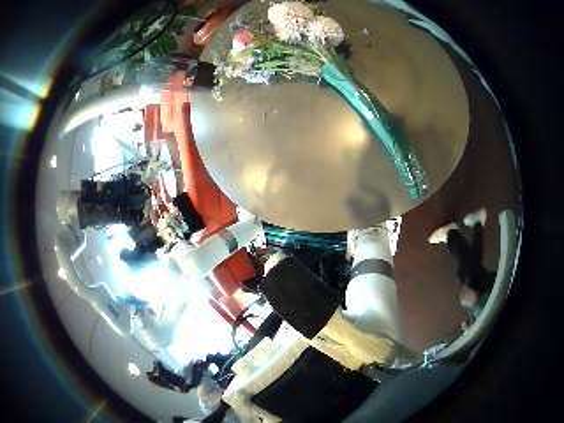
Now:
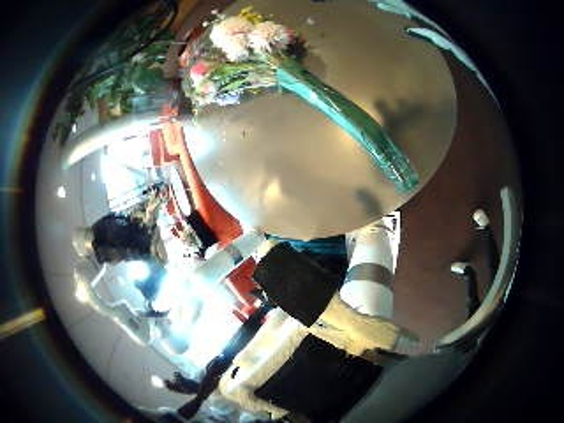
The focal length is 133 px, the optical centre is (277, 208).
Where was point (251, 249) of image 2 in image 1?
[247, 238]
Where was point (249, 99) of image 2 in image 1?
[278, 82]
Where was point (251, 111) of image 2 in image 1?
[277, 95]
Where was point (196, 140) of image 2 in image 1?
[202, 116]
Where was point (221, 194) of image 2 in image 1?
[221, 177]
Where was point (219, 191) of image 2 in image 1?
[220, 173]
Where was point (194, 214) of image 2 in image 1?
[182, 196]
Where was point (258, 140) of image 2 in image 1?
[279, 125]
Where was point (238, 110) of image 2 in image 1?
[263, 91]
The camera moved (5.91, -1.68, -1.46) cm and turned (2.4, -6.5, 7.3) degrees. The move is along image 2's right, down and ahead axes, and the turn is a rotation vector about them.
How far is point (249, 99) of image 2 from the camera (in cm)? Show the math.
In image 1: (278, 82)
Lens distortion: too large to triangulate
Estimated depth ≈ 25.7 cm
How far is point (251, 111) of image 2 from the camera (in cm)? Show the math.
In image 1: (277, 95)
Lens distortion: too large to triangulate
Estimated depth ≈ 27.0 cm
